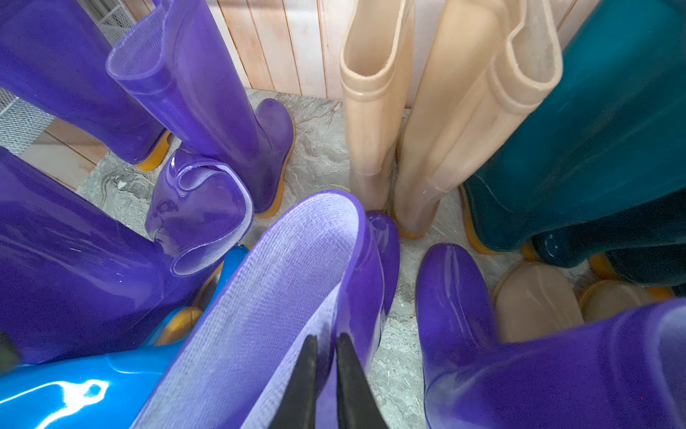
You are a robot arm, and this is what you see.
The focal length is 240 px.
Hit the beige shaft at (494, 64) sideways toward the nearest side edge of the frame. Which way is that, left or right?
Answer: Right
Say the purple rain boot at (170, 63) is blown leftward. Does it drift toward the edge or the middle of the image?
Answer: The edge
In image terms, which way, right or left, should the gripper shift to go from the purple rain boot over to the beige shaft?
Answer: Right
